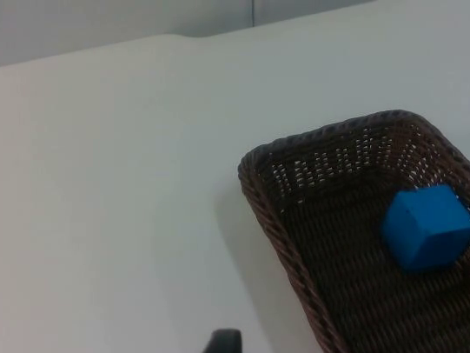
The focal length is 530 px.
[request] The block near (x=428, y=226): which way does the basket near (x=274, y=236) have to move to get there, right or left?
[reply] right
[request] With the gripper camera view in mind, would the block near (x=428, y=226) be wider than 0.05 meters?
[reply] yes
